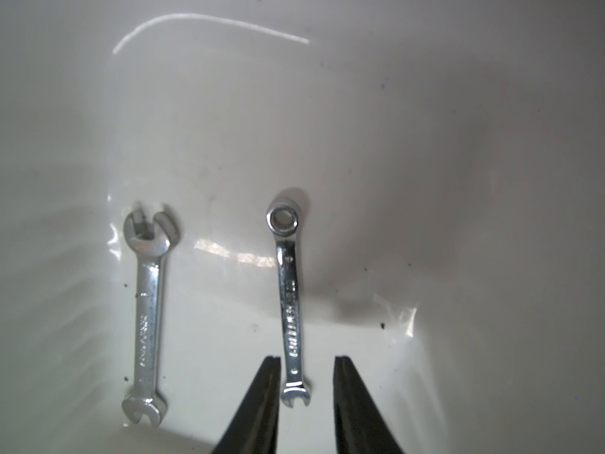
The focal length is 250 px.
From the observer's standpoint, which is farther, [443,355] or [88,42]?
[443,355]

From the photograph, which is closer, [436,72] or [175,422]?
[436,72]

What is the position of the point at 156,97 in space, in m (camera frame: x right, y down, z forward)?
(-0.049, -0.040, 0.084)

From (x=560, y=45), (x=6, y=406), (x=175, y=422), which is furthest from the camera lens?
(x=175, y=422)

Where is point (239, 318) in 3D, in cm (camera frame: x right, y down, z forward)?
(-2.9, 3.9, 11.6)

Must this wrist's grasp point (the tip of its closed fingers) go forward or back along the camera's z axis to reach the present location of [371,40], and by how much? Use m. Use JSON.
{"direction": "back", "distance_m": 0.021}

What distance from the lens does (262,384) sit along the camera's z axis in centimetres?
7.8

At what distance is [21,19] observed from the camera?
75 millimetres

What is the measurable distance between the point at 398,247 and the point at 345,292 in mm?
27

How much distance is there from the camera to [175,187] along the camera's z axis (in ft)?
0.314

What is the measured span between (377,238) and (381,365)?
0.063m

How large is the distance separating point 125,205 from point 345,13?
3.91 inches

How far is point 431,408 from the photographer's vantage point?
129 millimetres

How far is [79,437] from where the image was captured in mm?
132

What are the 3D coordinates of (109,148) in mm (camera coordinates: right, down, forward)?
(-70, -27, 91)

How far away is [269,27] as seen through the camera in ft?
0.246

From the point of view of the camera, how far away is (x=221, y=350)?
0.124 meters

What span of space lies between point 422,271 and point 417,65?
0.069m

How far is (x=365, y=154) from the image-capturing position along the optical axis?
0.281ft

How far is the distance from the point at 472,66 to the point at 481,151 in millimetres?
25

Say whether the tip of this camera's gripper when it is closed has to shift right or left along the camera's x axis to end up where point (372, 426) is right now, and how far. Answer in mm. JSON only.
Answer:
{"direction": "right", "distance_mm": 17}

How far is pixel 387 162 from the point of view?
0.086 meters

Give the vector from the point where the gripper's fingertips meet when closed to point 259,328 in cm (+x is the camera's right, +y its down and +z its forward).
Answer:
(-2.0, -0.7, 2.2)

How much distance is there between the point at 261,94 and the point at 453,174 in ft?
0.228

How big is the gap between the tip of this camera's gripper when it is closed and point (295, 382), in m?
0.035

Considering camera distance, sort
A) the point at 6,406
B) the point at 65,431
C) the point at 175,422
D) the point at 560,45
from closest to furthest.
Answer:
the point at 560,45
the point at 6,406
the point at 65,431
the point at 175,422
